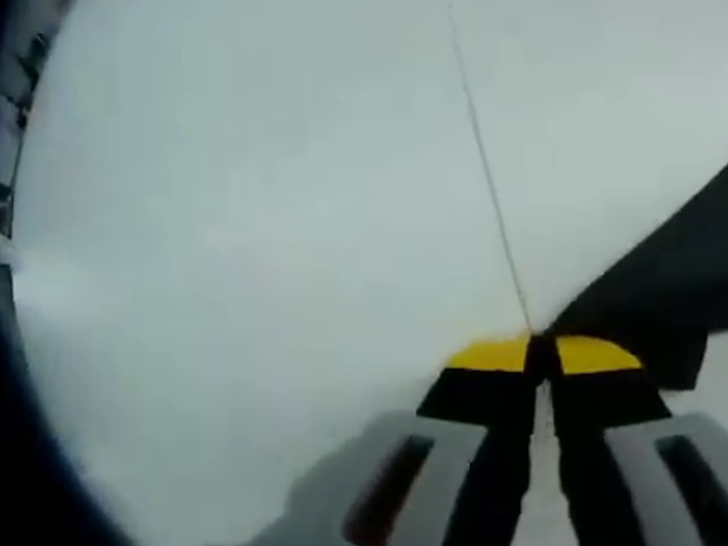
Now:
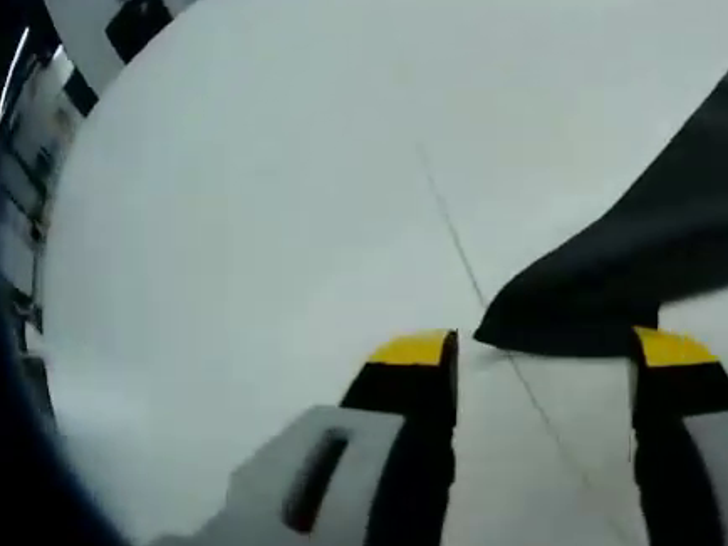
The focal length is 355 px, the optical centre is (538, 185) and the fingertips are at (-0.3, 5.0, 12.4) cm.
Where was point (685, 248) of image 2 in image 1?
out of view
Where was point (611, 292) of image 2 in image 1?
[667, 311]
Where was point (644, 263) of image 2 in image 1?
[707, 283]
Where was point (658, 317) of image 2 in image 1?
[706, 344]
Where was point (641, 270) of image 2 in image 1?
[700, 289]
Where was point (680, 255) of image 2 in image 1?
out of view
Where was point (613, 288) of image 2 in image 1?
[671, 305]
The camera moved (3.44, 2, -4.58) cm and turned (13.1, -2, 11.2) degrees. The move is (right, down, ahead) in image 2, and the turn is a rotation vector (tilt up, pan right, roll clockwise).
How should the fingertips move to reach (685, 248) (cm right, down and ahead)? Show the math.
Match in image 1: out of view, so can't triangulate
Depth by eye: about 17.4 cm
Right of the camera: about 7.8 cm
Down from the camera: about 3.4 cm
From the fingertips = (right, down, depth) - fingertips = (7.8, 3.4, 17.4) - (-0.3, 5.0, 12.4) = (8.1, -1.6, 5.0) cm
Between the fingers? no
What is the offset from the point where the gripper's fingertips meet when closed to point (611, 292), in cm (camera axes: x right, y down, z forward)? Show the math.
Match in image 1: (667, 311)
Lens distortion: too large to triangulate
Depth by eye: about 16.0 cm
Right of the camera: about 3.5 cm
Down from the camera: about 5.1 cm
From the fingertips = (right, down, depth) - fingertips = (3.5, 5.1, 16.0) - (-0.3, 5.0, 12.4) = (3.8, 0.1, 3.6) cm
Between the fingers? no
